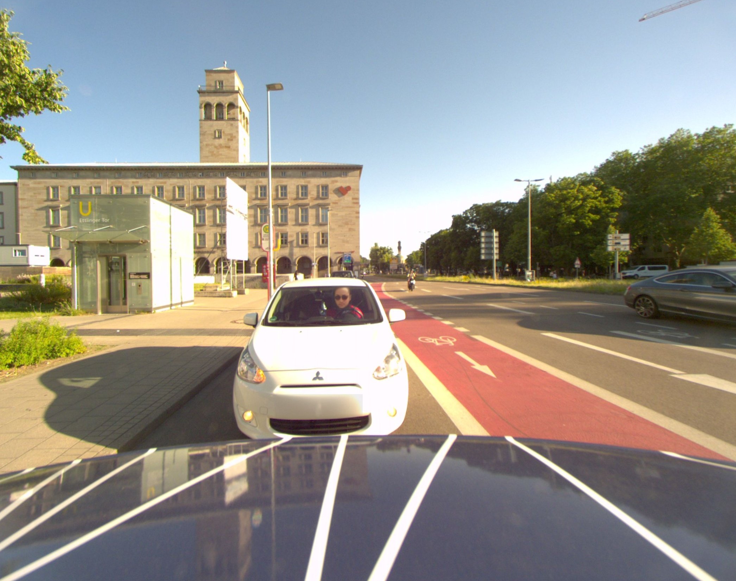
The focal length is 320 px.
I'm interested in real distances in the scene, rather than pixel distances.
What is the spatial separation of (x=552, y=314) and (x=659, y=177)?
7049cm

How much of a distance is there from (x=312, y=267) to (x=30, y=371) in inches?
2148

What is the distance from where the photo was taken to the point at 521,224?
210 feet

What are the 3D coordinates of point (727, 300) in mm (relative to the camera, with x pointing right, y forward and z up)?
(7694, 7535, -182)

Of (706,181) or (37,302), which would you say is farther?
(706,181)

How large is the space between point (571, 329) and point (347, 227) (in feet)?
161

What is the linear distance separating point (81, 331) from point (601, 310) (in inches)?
650

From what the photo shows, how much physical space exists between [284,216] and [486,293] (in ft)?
157

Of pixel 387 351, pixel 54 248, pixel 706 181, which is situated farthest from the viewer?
pixel 706 181

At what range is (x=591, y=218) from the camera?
52.3m

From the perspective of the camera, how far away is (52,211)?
1988 inches

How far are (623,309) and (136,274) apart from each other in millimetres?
15793

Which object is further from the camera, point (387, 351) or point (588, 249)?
point (588, 249)

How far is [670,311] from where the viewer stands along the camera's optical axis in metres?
8.68

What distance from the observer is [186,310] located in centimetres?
1273

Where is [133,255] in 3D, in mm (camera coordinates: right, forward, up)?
(-8323, 10636, 1248)

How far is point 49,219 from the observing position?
50486mm

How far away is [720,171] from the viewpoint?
186 ft

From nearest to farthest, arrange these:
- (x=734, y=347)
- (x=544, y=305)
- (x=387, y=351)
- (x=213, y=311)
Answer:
1. (x=387, y=351)
2. (x=734, y=347)
3. (x=213, y=311)
4. (x=544, y=305)

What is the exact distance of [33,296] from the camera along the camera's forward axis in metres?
12.4

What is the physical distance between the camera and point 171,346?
22.1 feet

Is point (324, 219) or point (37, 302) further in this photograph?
point (324, 219)

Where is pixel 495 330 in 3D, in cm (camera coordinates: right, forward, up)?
(336, 891, -105)
